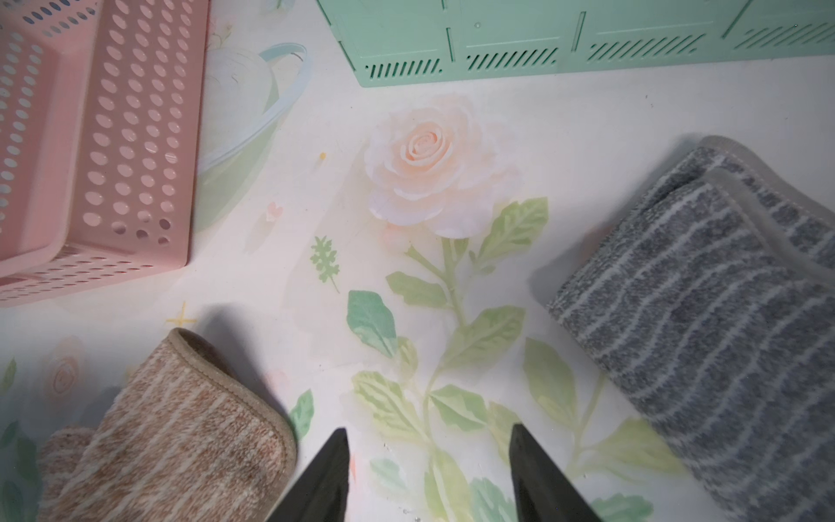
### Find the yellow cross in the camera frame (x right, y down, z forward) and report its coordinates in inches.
(-8.1, 1.6, 9.9)

